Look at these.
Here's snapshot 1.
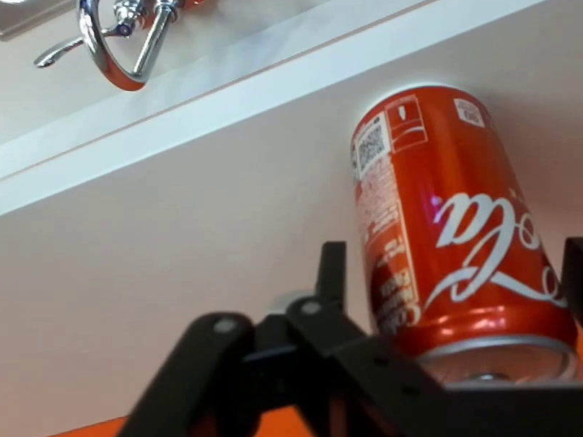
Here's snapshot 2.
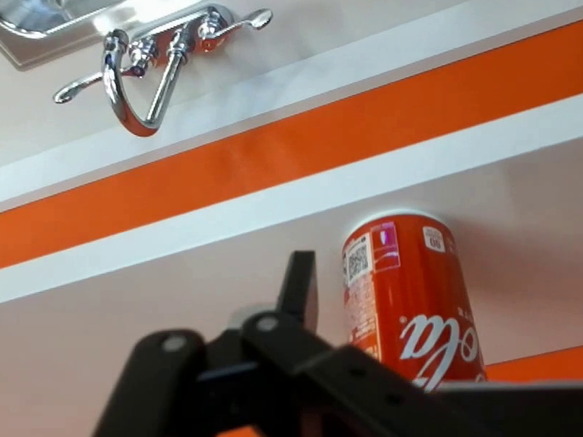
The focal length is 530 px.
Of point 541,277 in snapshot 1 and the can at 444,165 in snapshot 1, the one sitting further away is the can at 444,165 in snapshot 1.
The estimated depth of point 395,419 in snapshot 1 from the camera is 7.9 centimetres.
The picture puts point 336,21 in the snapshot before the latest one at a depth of 63.4 centimetres.
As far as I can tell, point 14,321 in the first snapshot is 30.2 centimetres from the camera.
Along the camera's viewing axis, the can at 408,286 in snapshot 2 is 21.8 centimetres out.
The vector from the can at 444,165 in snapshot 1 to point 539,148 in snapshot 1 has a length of 7.7 centimetres.
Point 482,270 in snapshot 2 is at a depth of 27.9 centimetres.
